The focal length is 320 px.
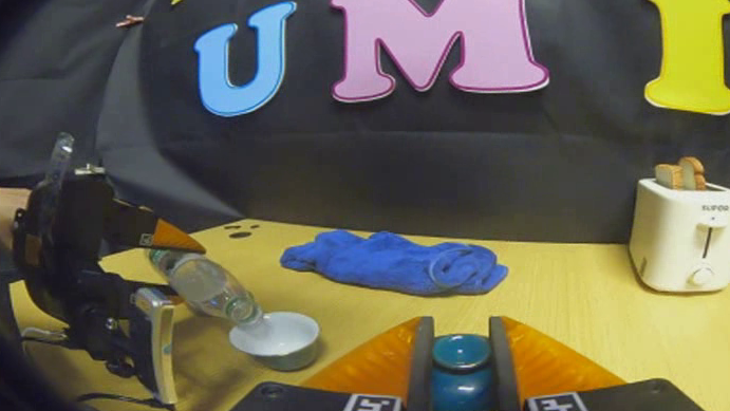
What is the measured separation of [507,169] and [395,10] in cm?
37.6

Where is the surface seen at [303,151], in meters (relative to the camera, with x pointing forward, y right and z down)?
(0.661, -0.135, -0.127)

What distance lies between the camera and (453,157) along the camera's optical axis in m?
0.523

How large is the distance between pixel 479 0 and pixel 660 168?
1.388 feet

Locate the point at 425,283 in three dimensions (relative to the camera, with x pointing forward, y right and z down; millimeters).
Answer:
(382, 72, 110)

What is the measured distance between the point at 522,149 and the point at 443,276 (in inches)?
10.56

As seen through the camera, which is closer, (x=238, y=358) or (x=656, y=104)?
(x=238, y=358)

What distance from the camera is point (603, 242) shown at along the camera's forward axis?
45.1cm

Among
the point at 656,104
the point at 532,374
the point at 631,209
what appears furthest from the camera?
the point at 631,209

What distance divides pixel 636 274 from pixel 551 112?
31.3 centimetres

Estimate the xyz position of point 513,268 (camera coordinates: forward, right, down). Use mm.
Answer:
(421, 212, 106)

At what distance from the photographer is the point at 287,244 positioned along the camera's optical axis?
64.8 centimetres

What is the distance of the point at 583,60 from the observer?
350mm

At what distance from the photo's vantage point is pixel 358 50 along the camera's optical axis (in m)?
0.504

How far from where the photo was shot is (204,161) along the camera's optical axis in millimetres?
804

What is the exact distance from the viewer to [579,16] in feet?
1.042

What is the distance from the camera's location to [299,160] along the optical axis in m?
0.676

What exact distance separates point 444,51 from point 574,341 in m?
0.490

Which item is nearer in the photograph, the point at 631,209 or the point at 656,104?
the point at 656,104

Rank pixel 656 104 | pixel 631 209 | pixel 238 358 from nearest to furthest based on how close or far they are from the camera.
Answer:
pixel 238 358, pixel 656 104, pixel 631 209

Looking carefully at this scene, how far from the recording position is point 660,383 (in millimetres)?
42

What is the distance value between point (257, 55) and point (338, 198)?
41.7 cm

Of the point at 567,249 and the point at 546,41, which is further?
the point at 567,249
